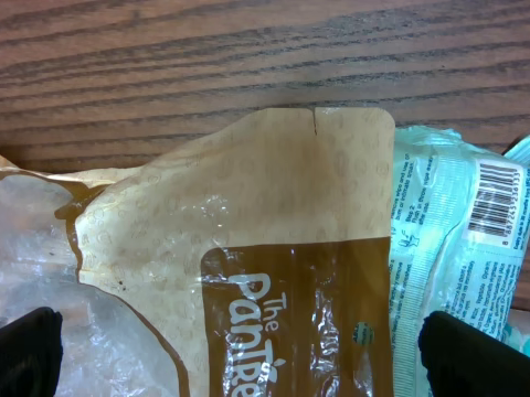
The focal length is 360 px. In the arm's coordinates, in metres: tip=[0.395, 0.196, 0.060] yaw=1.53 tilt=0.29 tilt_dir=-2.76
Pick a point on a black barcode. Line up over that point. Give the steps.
Black barcode: pixel (495, 199)
Spot straight below the gripper: (258, 297)
Error right in the image ≈ 0.078 m
Error up in the image ≈ 0.030 m
Image right, in the arm's axes = (cos(yaw), sin(yaw)) = (cos(1.53), sin(1.53)) = (0.041, 0.999)
Image up, in the arm's axes = (-sin(yaw), cos(yaw)) = (-0.999, 0.041)
Move = error right × image right + error up × image up = 0.078 × (0.041, 0.999) + 0.030 × (-0.999, 0.041) = (-0.027, 0.079) m
Target = tip + move = (0.395, 0.196) + (-0.027, 0.079) = (0.368, 0.275) m
Length of the move = √((-0.027)² + 0.079²) = 0.083 m
Lined up to begin with (within 0.02 m)? 0.083 ≥ 0.02, so no
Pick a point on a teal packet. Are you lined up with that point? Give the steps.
Teal packet: pixel (468, 193)
Spot straight below the gripper: (258, 297)
Error right in the image ≈ 0.070 m
Error up in the image ≈ 0.032 m
Image right, in the arm's axes = (cos(yaw), sin(yaw)) = (cos(1.53), sin(1.53)) = (0.041, 0.999)
Image up, in the arm's axes = (-sin(yaw), cos(yaw)) = (-0.999, 0.041)
Move = error right × image right + error up × image up = 0.070 × (0.041, 0.999) + 0.032 × (-0.999, 0.041) = (-0.029, 0.071) m
Target = tip + move = (0.395, 0.196) + (-0.029, 0.071) = (0.366, 0.267) m
Length of the move = √((-0.029)² + 0.071²) = 0.077 m
Lined up (within 0.02 m)? 0.077 ≥ 0.02, so no
